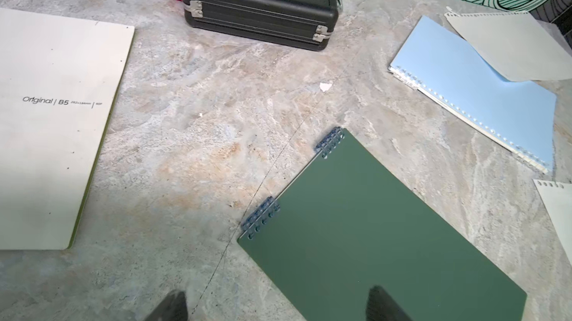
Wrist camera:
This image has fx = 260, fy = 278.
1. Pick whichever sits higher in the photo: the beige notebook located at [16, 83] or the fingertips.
In the photo, the beige notebook located at [16, 83] appears higher than the fingertips.
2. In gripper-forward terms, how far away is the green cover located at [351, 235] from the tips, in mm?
Roughly 144 millimetres ahead of the tips.
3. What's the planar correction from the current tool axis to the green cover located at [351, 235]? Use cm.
The in-plane displacement from the gripper axis to the green cover located at [351, 235] amounts to 8.0 centimetres right and 11.2 centimetres down.
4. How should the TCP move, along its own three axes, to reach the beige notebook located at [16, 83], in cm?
It's 27.8 centimetres left, 2.3 centimetres up and 21.4 centimetres forward.
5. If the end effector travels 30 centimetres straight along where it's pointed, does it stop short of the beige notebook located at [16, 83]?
nope
